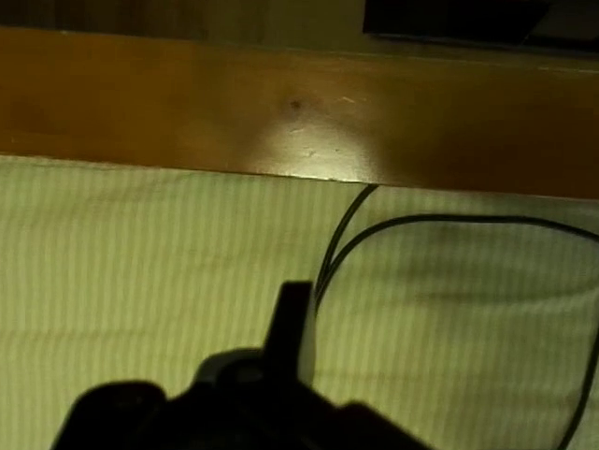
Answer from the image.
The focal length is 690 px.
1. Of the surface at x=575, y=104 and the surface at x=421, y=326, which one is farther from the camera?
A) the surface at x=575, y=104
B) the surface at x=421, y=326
B) the surface at x=421, y=326
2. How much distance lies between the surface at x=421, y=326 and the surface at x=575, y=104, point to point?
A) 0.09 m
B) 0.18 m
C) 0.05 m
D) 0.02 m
B) 0.18 m
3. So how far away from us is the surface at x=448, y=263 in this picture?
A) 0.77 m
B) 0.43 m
B) 0.43 m
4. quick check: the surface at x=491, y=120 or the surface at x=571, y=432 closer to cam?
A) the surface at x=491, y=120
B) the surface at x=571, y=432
A) the surface at x=491, y=120
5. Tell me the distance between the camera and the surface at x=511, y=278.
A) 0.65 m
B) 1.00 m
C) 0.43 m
C) 0.43 m
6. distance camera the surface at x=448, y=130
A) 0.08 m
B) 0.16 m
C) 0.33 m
C) 0.33 m
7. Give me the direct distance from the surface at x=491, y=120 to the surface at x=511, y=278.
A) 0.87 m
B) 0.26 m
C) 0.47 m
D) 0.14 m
D) 0.14 m
